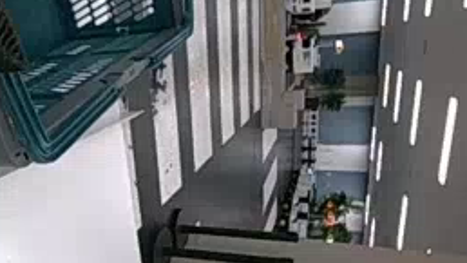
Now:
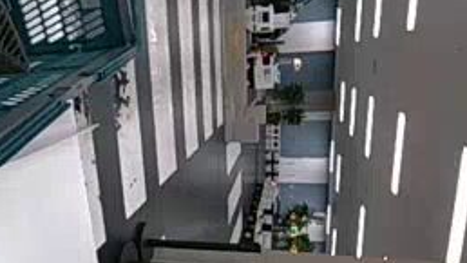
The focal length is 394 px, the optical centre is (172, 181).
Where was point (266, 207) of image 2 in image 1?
[302, 195]
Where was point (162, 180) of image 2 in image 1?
[197, 166]
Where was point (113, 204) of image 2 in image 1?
[149, 189]
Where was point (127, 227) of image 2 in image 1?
[162, 213]
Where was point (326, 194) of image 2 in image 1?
[366, 183]
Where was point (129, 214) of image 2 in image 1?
[164, 200]
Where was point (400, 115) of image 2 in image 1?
[452, 100]
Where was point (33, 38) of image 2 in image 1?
[79, 22]
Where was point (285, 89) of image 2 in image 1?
[324, 73]
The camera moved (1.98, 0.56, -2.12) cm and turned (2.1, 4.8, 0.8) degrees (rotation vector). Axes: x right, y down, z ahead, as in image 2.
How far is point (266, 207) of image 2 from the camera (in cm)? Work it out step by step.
In image 1: (302, 195)
Lens distortion: small
With the camera's turn undone = (302, 195) rotated by (-2.1, -4.8, -0.8) degrees = (267, 207)
Parallax in x = 267 - 266 = 1 px, too small to triangulate
Depth by eye ~ 1097.6 cm
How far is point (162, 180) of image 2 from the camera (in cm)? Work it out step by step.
In image 1: (197, 166)
Lens distortion: small
With the camera's turn undone = (197, 166) rotated by (-2.1, -4.8, -0.8) degrees = (164, 180)
Parallax in x = 164 - 162 = 2 px, too small to triangulate
Depth by eye ~ 346.5 cm
